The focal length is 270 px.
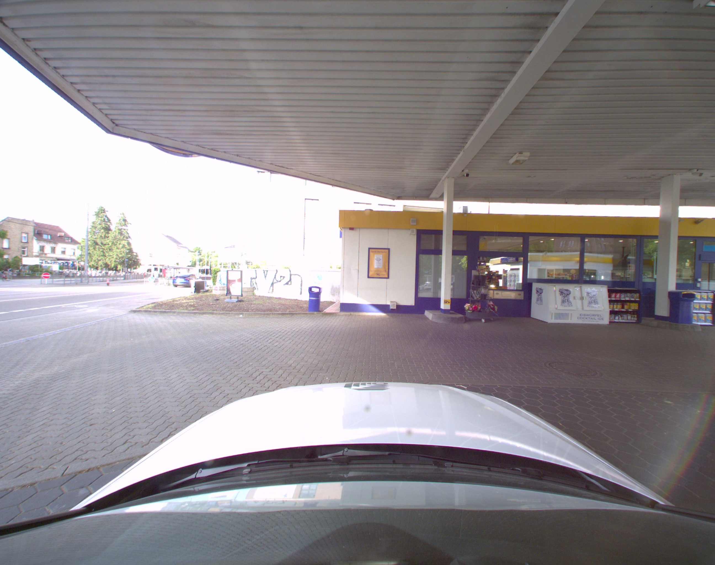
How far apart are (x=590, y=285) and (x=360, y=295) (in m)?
7.22

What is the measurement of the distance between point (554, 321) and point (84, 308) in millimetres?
19954

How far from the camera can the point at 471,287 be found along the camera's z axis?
8410 mm

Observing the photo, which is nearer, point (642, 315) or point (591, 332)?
point (591, 332)

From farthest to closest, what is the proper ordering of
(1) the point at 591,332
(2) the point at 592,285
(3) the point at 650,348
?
1. (2) the point at 592,285
2. (1) the point at 591,332
3. (3) the point at 650,348

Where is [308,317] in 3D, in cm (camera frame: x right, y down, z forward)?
(-180, 120, 887)

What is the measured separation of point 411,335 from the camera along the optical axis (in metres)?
6.51

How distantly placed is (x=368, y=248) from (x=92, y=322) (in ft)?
31.8

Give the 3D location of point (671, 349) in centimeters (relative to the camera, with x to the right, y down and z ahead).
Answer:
(665, 145, 576)

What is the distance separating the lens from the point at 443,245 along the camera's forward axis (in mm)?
8499

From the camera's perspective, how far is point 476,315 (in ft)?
26.5

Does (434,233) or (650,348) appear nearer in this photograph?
(650,348)

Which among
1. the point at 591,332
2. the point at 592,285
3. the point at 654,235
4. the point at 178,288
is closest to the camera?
the point at 591,332

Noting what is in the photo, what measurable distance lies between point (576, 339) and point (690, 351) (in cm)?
198

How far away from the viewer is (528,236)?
9.73 metres

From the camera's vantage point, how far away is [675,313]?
25.7 ft

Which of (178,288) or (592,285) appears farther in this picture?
(178,288)

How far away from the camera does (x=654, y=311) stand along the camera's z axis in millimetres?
8519

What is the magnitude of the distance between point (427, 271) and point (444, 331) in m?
2.99

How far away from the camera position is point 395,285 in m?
9.37

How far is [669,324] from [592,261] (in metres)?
6.79

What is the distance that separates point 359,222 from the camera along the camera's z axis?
30.5 ft

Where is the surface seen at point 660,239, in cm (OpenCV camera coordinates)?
(933, -128, 838)
